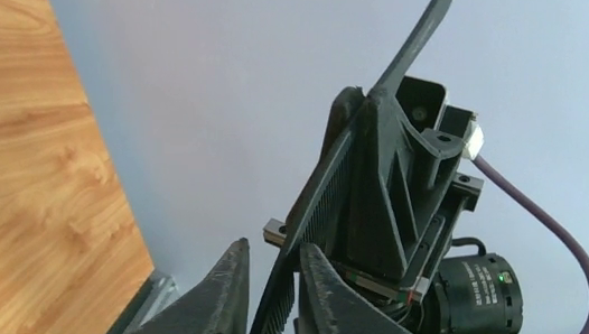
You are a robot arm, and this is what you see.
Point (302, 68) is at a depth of 68.3 cm.
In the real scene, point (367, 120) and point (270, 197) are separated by 57.1 cm, point to point.
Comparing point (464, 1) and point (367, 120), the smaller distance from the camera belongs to point (367, 120).
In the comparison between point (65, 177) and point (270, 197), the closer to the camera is point (65, 177).
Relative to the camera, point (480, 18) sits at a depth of 65.8 cm.
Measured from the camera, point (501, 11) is 65.5 cm away.
